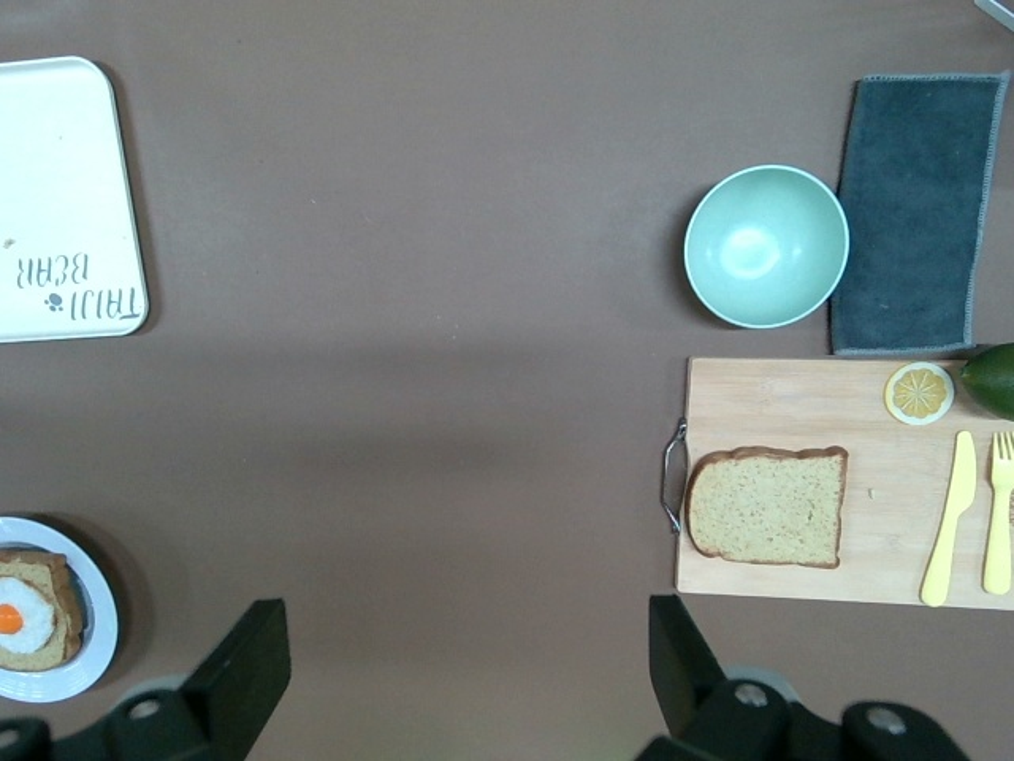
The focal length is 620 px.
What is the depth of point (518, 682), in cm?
65.5
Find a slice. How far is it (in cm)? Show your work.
Pixel: (762, 503)
Edge pixels: (688, 497), (840, 508)
Span in pixels = sqrt((840 - 688)**2 + (508 - 497)**2) = 152 px
Real span ~ 14.0 cm
Depth = focal length * real span / span in pixels = 620 * 14.0 / 152 = 57.1 cm
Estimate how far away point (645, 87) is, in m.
0.539
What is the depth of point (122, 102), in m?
0.588
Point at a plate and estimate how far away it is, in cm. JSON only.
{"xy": [68, 680], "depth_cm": 68.0}
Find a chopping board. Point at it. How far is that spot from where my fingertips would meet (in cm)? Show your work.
Where the fingertips would meet: at (470, 606), depth ~ 16.4 cm
Chopping board: at (745, 403), depth ~ 57.3 cm
Ahead = object depth - fingertip depth = 57.3 - 16.4 = 40.9 cm
Right of the fingertips ~ 23.1 cm
Down from the fingertips ~ -4.1 cm
Straight-line distance = sqrt(ahead**2 + right**2 + down**2) = sqrt(40.9**2 + 23.1**2 + (-4.1)**2) = 47.2 cm
